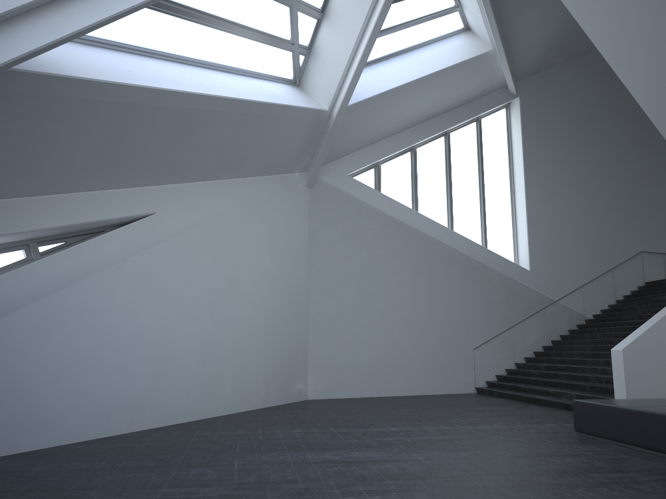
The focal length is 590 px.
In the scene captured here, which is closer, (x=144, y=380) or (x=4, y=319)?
(x=4, y=319)

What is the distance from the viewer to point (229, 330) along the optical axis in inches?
471

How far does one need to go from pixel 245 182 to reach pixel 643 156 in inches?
635

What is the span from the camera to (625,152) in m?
21.4

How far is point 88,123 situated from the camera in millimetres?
8124

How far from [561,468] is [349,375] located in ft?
31.1

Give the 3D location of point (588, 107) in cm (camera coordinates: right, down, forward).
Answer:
(910, -505, 2100)

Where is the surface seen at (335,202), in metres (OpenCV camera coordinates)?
(0.07, -1.29, 16.21)

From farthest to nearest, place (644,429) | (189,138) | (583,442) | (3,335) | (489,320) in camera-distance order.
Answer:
(489,320), (189,138), (583,442), (3,335), (644,429)

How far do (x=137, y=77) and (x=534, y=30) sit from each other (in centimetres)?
1339

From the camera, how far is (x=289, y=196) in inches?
585

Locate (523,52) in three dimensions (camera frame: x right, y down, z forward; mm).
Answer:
(5927, -6146, 18344)

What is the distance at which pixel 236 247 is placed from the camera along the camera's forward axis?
12.4 metres

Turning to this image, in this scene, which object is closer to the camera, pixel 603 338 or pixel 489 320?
pixel 603 338

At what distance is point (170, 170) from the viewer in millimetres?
10550

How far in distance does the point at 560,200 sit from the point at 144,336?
1500 centimetres

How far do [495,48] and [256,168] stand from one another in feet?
27.6

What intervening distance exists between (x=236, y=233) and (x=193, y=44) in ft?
12.8

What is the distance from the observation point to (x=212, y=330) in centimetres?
1141

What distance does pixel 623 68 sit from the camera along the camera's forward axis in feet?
39.2

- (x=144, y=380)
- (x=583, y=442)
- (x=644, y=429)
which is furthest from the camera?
(x=144, y=380)

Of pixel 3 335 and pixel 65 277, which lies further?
pixel 65 277

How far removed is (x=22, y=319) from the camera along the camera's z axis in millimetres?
7588
